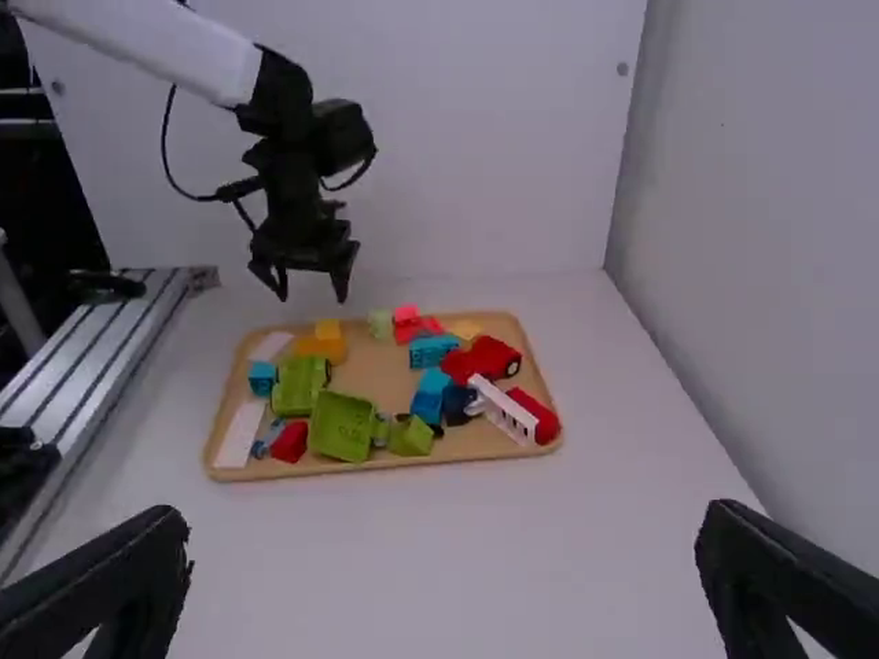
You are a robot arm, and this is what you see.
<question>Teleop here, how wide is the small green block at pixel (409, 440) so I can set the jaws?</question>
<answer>~44 millimeters</answer>
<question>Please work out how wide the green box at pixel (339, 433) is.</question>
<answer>~64 millimeters</answer>
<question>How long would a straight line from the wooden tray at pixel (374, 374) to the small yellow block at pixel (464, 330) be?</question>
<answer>~137 millimeters</answer>
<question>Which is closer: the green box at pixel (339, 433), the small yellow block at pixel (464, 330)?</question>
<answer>the green box</answer>
